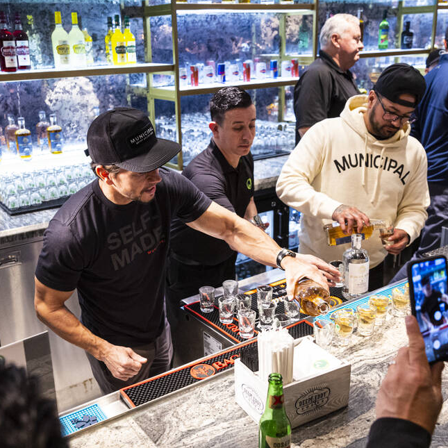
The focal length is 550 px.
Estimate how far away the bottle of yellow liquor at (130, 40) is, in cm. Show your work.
Endpoints: (127, 17), (132, 63)
Physical span ≈ 32.7 cm
Span in the image = √((132 - 127)² + (63 - 17)²) = 46 px
Distance = focal length · physical span / span in the image = 550 · 32.7 / 46 = 391.0 cm
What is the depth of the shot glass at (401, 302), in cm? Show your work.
Endpoints: (399, 285), (402, 316)
Physical span ≈ 10.5 cm
Span in the image = √((402 - 399)² + (316 - 285)²) = 31 px
Distance = focal length · physical span / span in the image = 550 · 10.5 / 31 = 186.3 cm
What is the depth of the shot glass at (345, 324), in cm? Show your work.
Endpoints: (341, 309), (349, 344)
Physical span ≈ 11.3 cm
Span in the image = √((349 - 341)² + (344 - 309)²) = 36 px
Distance = focal length · physical span / span in the image = 550 · 11.3 / 36 = 172.6 cm
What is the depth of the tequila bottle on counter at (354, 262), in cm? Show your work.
Endpoints: (355, 233), (355, 297)
Physical span ≈ 23.8 cm
Span in the image = 297 - 233 = 64 px
Distance = focal length · physical span / span in the image = 550 · 23.8 / 64 = 204.5 cm
